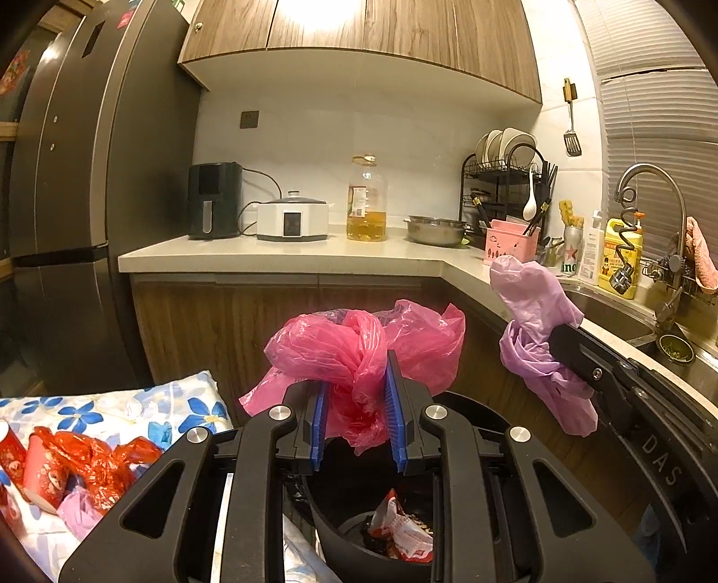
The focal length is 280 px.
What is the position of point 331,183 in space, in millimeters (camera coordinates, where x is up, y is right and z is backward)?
(491, -114, -1165)

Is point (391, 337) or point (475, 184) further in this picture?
point (475, 184)

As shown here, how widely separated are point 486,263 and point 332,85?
103.9 centimetres

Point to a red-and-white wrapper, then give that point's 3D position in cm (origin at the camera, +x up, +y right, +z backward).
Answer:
(402, 529), at (-32.3, 6.2, -27.3)

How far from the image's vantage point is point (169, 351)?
733 millimetres

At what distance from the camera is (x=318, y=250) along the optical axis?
0.750 metres

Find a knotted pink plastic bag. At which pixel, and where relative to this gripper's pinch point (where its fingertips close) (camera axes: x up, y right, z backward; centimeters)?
(359, 354), offset (1.1, 0.1, 2.4)

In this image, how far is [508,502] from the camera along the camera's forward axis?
0.161 ft

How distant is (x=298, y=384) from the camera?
0.098 m

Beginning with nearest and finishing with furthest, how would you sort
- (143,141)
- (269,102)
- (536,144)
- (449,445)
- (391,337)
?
1. (449,445)
2. (391,337)
3. (143,141)
4. (536,144)
5. (269,102)

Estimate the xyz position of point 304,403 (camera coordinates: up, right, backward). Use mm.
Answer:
(-37, -18, -87)

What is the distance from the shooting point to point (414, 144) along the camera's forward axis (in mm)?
1159

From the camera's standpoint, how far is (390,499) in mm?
333

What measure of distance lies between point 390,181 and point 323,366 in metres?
1.238

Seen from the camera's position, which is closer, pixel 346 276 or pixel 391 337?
pixel 391 337

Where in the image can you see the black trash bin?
[359, 545]

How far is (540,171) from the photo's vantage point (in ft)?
2.855

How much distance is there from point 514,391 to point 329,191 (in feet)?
3.486

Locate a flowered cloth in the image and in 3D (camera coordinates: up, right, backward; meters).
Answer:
(135, 404), at (-0.178, -0.356, -0.312)

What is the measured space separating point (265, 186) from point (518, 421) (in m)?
1.224

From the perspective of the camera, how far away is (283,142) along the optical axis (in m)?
1.081
